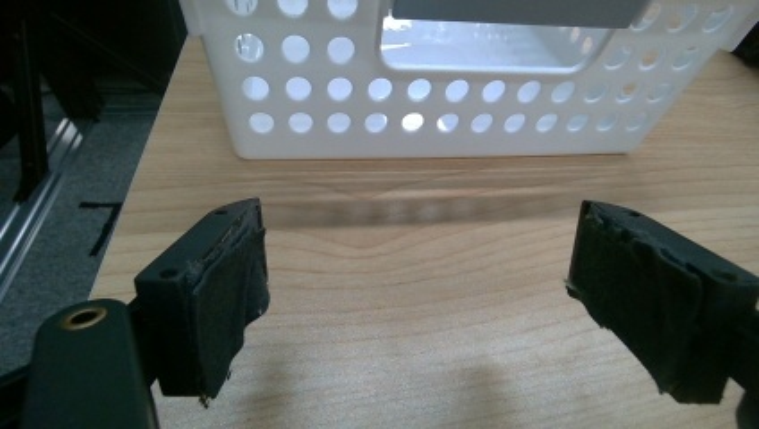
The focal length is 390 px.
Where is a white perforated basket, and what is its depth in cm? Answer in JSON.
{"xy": [430, 108], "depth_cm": 15.6}
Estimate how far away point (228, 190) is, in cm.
15.6
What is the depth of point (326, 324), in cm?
12.2
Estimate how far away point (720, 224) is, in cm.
16.9
